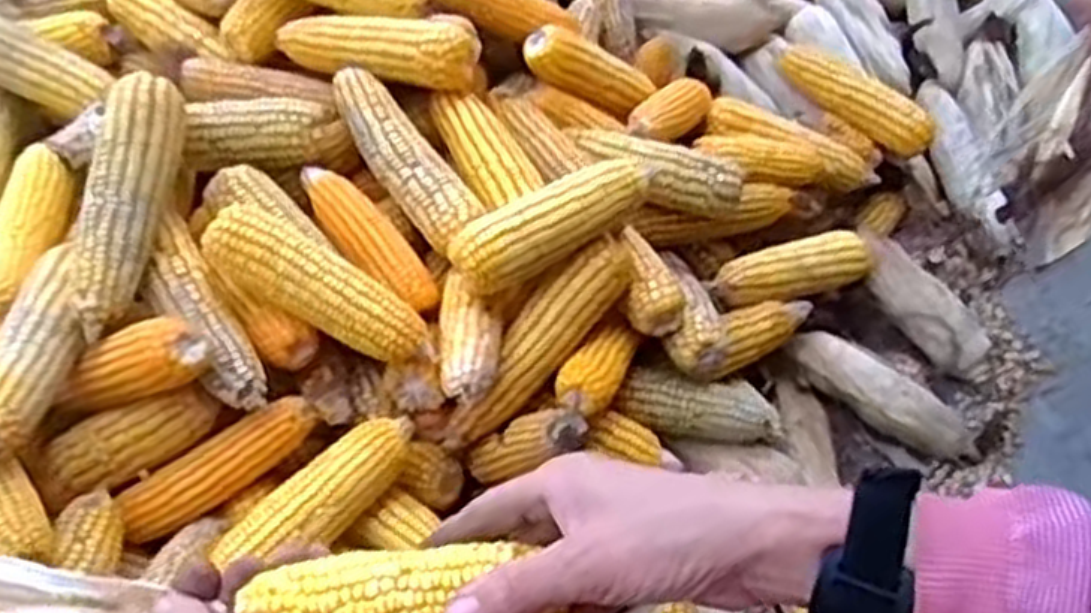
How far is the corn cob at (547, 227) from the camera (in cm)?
80.3
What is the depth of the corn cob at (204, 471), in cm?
77.3
